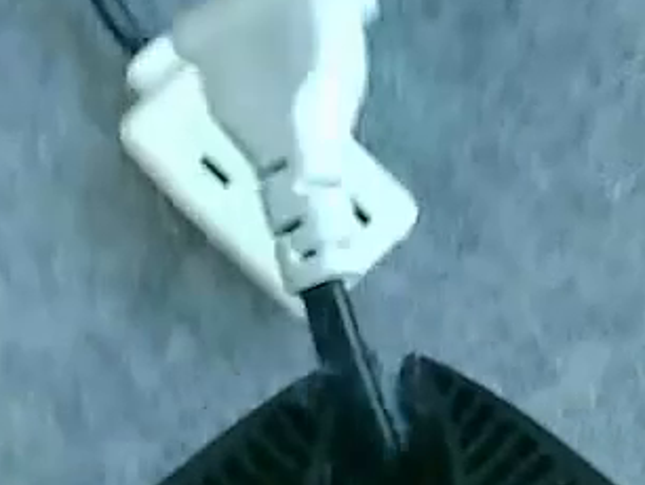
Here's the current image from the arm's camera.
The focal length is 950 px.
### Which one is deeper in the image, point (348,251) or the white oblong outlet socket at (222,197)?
The white oblong outlet socket at (222,197) lies farther out.

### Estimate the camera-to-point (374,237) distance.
That's 17 cm.

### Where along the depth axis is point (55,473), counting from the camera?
19 cm.

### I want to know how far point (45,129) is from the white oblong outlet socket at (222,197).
Roughly 4 cm in a straight line.

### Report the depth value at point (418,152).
18 cm, roughly.

